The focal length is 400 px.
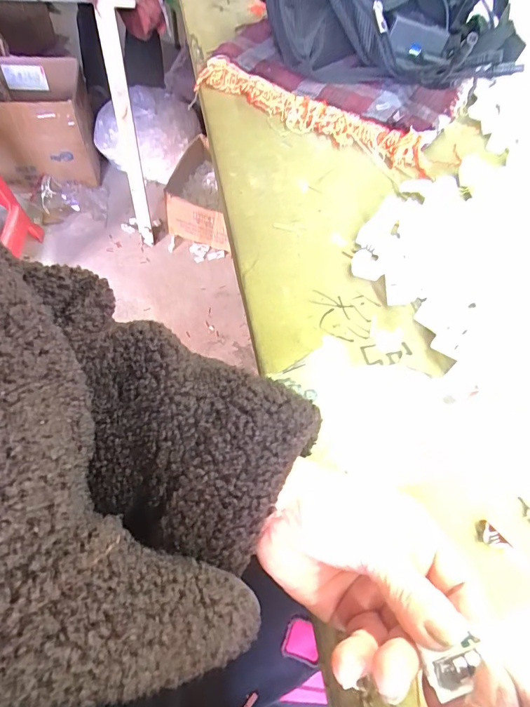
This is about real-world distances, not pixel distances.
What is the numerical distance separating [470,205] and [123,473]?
39.8cm

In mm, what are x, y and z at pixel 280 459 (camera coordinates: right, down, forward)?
(8, 53, 202)

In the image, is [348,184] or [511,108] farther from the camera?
[511,108]

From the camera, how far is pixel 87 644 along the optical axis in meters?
0.122

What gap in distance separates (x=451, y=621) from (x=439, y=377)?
178 millimetres

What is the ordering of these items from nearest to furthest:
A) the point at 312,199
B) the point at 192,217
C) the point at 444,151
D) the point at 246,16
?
the point at 312,199
the point at 444,151
the point at 246,16
the point at 192,217

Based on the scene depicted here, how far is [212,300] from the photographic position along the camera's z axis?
50.10 inches

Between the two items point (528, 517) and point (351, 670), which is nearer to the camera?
point (351, 670)

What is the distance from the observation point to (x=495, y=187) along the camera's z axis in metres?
0.437

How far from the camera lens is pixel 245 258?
350mm

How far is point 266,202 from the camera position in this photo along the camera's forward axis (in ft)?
1.275

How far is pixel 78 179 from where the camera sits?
4.443 ft

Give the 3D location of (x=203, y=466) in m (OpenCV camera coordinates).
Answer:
(-0.030, 0.056, 0.198)

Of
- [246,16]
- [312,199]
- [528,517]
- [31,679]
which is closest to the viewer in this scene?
[31,679]

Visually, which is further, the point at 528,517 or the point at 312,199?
the point at 312,199

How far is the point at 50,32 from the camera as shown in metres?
1.496

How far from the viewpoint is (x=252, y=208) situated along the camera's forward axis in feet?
1.241

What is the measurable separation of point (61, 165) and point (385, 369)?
1.399 meters

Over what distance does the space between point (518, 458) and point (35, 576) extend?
294mm

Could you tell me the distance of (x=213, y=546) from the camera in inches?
7.77

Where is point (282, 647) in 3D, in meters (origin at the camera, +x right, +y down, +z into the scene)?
(0.013, 0.227, 0.311)

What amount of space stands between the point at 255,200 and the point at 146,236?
1024 mm

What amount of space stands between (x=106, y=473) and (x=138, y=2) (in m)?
0.954
